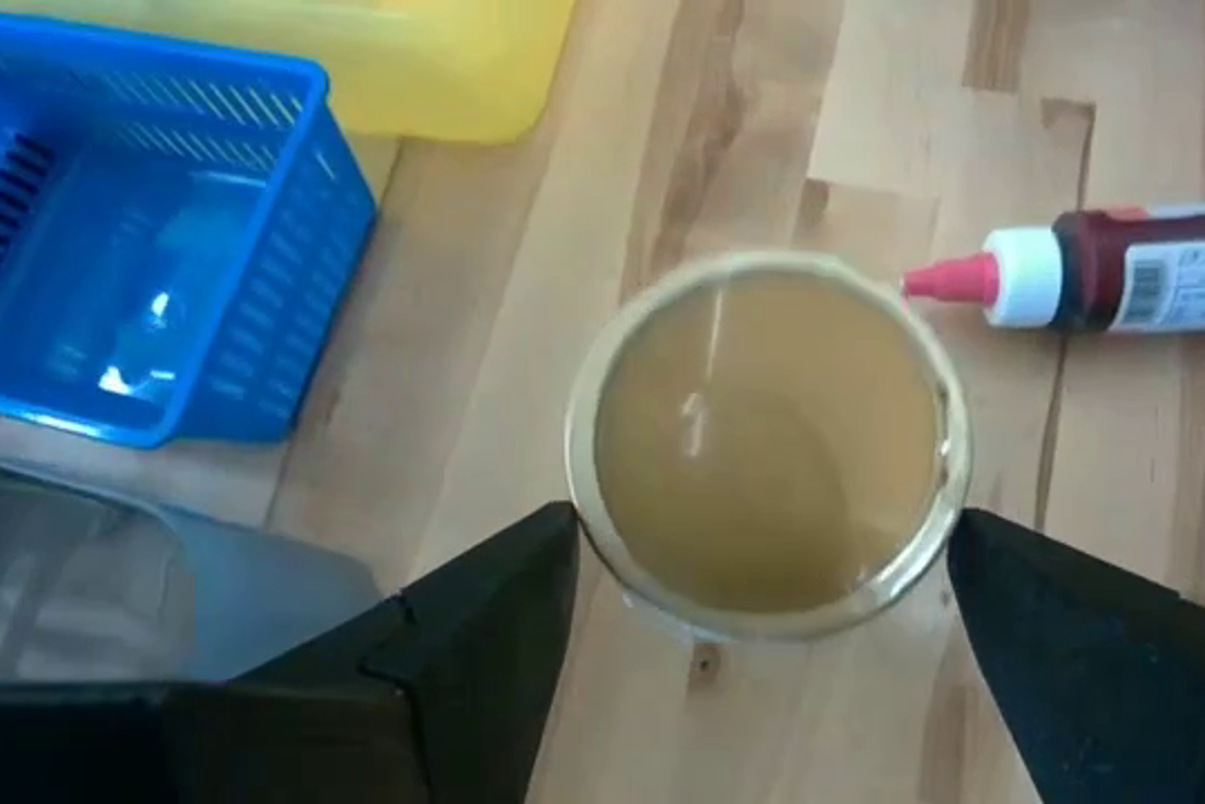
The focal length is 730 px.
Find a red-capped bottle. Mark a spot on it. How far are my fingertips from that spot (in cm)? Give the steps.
Where the fingertips would meet: at (767, 536), depth ≈ 11.0 cm
Red-capped bottle: at (1188, 264), depth ≈ 18.2 cm
Ahead = object depth − fingertip depth = 18.2 − 11.0 = 7.2 cm
Right of the fingertips ≈ 11.4 cm
Down from the fingertips ≈ -5.6 cm
Straight-line distance = √(ahead² + right² + down²) = √(7.2² + 11.4² + (-5.6)²) = 14.6 cm
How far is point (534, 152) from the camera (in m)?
0.249
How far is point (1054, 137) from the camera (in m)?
0.231
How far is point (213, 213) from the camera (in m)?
0.251
